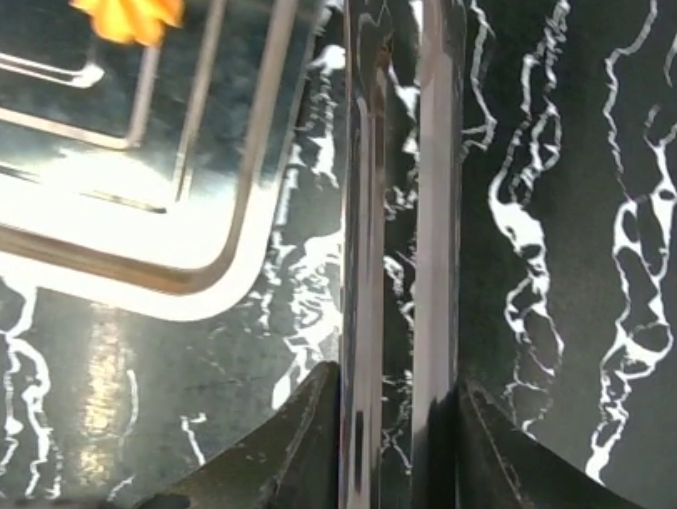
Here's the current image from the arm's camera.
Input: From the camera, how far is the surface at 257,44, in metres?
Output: 0.280
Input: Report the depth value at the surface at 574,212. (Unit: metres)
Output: 0.272
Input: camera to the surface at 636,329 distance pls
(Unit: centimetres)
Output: 27.3
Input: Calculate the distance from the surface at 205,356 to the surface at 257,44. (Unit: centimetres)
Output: 13.5
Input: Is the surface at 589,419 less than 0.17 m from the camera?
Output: no
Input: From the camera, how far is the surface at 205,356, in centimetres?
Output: 29.7
